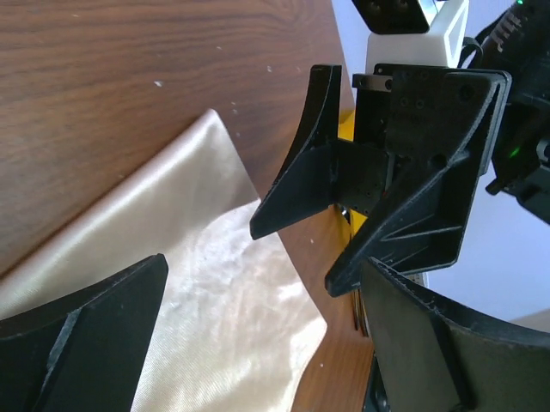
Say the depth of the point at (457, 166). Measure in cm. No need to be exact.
Depth: 17 centimeters.
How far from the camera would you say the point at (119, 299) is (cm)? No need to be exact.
Approximately 10 centimeters.
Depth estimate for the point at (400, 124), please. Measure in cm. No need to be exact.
Roughly 19 centimeters.
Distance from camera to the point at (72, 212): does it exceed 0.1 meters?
Yes
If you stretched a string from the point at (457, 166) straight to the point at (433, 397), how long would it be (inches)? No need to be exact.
Best guess: 5 inches.
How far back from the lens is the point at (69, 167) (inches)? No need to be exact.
The depth is 6 inches.
